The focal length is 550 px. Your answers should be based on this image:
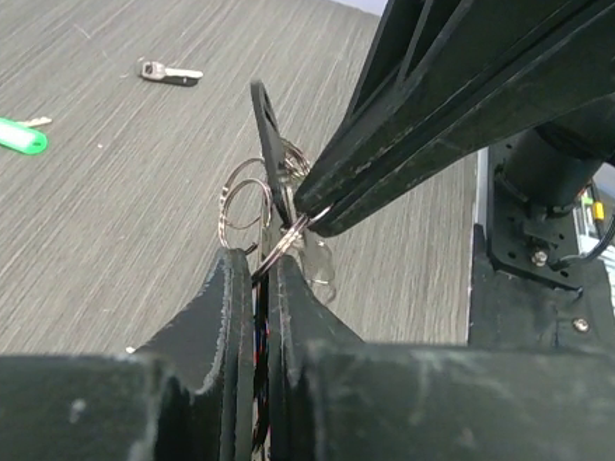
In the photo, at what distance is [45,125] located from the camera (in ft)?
1.301

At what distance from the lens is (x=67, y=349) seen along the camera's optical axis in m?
0.291

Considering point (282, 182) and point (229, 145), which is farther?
point (229, 145)

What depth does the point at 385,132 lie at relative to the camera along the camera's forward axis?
0.412 ft

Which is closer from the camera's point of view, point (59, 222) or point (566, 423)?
point (566, 423)

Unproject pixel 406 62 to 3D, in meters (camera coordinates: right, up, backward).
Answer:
(0.024, 0.041, -0.135)

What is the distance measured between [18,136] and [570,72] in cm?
37.3

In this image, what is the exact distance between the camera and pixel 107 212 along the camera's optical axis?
35.8 cm

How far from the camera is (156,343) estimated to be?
8.4 cm

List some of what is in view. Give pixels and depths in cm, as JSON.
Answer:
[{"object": "green key", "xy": [11, 135], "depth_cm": 37.6}]

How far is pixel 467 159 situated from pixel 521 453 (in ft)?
1.594

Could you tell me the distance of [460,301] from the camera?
0.381m

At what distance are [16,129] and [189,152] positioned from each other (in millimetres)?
126

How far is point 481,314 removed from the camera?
14.87 inches

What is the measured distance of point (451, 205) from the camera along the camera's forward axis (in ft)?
1.468

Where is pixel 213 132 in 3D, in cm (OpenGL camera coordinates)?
(-7.6, 8.0, -43.8)

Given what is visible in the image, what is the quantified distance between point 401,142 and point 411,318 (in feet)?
0.825

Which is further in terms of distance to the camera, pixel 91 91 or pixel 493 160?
pixel 493 160
